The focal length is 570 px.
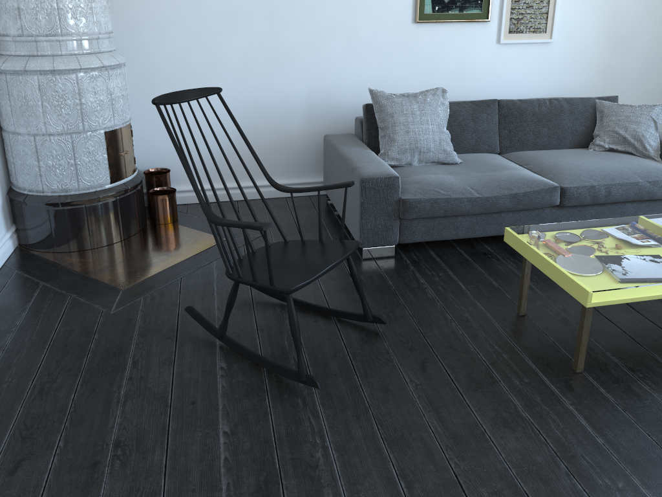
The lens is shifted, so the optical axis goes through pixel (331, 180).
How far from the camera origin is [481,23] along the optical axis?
4075 mm

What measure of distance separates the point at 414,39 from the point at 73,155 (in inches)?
92.3

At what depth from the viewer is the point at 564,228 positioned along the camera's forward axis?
11969mm

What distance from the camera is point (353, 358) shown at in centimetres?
229

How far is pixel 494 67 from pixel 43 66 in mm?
2975

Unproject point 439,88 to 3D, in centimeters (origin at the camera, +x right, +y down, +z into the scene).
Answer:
(71, -60, 369)

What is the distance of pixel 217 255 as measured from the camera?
320cm

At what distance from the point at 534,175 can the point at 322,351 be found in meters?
1.77

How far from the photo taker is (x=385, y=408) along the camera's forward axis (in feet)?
6.60

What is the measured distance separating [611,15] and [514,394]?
3.30 m

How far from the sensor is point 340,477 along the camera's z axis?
5.65ft

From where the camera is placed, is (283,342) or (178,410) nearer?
(178,410)

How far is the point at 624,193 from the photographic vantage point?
3313 mm

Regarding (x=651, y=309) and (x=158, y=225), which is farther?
(x=158, y=225)

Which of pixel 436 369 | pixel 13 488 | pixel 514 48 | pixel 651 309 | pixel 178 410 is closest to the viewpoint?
pixel 13 488

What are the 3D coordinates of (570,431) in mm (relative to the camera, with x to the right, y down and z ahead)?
(802, 839, 1906)

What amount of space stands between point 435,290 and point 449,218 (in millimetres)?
502

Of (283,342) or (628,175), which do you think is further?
(628,175)

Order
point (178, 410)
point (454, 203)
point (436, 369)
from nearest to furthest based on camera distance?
point (178, 410)
point (436, 369)
point (454, 203)

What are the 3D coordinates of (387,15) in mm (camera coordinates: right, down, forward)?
(389, -1133, 3919)

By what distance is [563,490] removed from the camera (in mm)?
1676

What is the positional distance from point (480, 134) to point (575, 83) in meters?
1.10

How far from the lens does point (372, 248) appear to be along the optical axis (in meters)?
3.14
